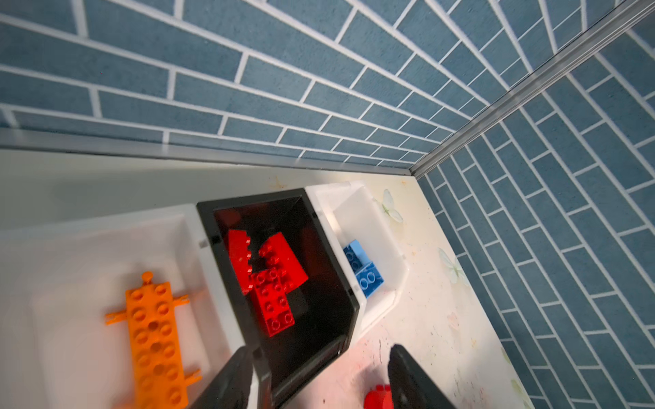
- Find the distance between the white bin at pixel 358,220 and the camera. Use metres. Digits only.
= 0.364
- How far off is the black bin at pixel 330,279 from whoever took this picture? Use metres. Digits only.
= 0.257
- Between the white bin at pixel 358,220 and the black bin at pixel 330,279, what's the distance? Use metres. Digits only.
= 0.133
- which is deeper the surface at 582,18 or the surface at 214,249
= surface at 582,18
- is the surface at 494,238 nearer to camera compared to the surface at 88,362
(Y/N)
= N
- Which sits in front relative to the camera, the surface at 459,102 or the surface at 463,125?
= surface at 459,102
